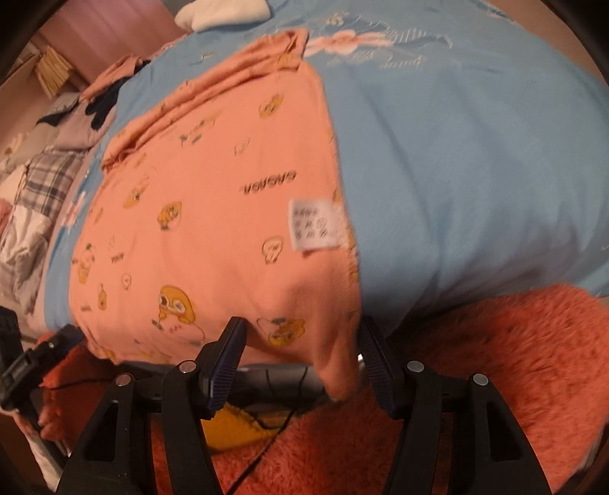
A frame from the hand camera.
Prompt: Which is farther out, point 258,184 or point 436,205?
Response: point 258,184

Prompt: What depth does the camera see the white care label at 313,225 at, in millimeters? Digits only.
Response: 93

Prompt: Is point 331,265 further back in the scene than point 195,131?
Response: No

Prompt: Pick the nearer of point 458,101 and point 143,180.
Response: point 458,101

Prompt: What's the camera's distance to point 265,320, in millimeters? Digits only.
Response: 106

